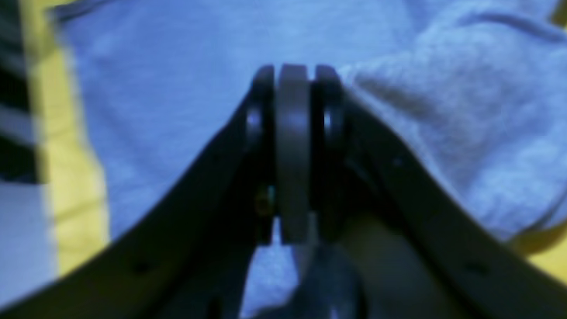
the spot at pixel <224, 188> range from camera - 7.7 cm
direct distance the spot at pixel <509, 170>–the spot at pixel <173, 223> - 19.8 cm
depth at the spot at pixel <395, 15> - 29.5 cm
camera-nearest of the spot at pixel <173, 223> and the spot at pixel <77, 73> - The spot at pixel <173, 223>
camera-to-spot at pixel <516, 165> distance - 21.4 cm
